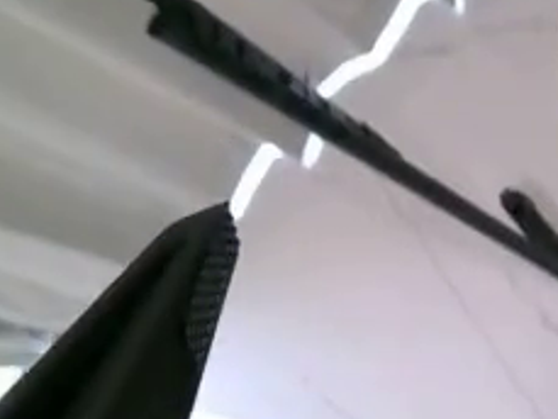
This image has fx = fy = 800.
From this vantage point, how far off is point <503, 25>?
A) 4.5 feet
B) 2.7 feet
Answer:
A) 4.5 feet
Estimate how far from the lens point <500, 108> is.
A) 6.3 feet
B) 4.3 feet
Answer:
B) 4.3 feet
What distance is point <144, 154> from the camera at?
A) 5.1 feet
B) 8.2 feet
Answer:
A) 5.1 feet
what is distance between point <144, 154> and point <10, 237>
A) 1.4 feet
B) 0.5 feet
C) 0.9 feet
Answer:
C) 0.9 feet
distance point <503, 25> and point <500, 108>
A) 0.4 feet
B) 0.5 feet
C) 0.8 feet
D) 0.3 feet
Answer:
B) 0.5 feet
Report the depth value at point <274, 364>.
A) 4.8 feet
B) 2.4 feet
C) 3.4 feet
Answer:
A) 4.8 feet
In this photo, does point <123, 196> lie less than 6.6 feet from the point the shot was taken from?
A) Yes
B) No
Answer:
A) Yes
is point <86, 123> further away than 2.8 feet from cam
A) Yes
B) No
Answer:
A) Yes
